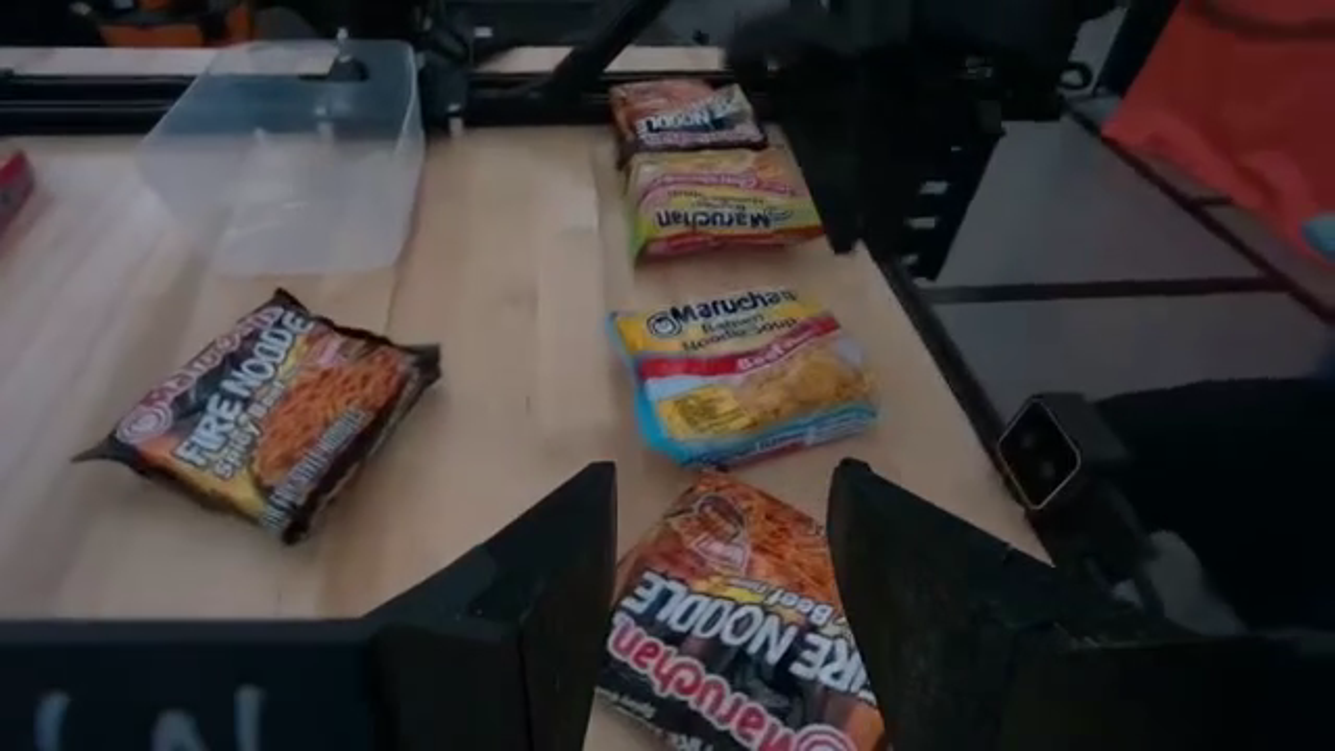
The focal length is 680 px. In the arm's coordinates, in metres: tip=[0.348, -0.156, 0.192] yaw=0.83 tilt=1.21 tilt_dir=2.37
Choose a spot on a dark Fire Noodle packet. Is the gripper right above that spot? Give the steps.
Dark Fire Noodle packet: pixel (735, 614)
Where the gripper would land: below the picture
Error right in the picture ~ 0.027 m
Error up in the picture ~ 0.071 m
Picture right, in the arm's axes = (cos(yaw), sin(yaw)) = (cos(0.83), sin(0.83)) = (0.675, 0.738)
Picture up, in the arm's axes = (-sin(yaw), cos(yaw)) = (-0.738, 0.675)
Move = error right * picture right + error up * picture up = 0.027 * (0.675, 0.738) + 0.071 * (-0.738, 0.675) = (-0.034, 0.068) m
Goal = tip + move = (0.348, -0.156) + (-0.034, 0.068) = (0.314, -0.088) m
Length of the move = sqrt((-0.034)**2 + 0.068**2) = 0.076 m
Lined up (within 0.02 m)? 0.076 >= 0.02, so no
